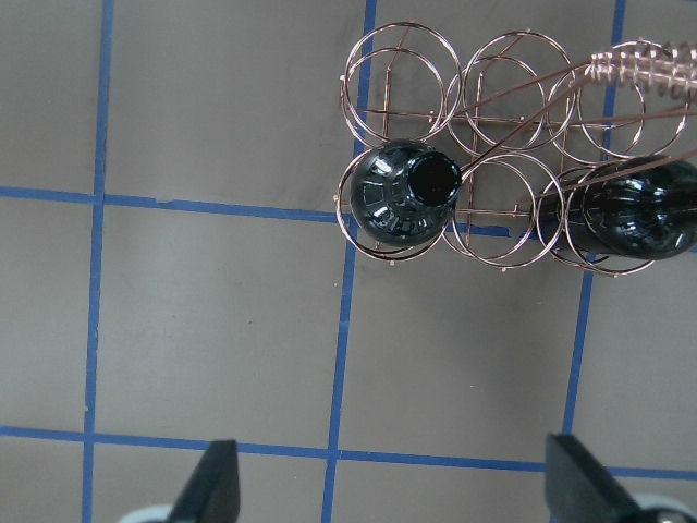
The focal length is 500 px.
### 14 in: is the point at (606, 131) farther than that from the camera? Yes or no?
Yes.

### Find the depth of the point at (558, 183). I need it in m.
0.379

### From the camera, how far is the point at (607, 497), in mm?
110

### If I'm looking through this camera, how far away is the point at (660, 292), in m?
0.503

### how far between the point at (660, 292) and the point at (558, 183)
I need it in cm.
21.8

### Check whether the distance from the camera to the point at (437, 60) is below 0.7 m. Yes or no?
Yes.

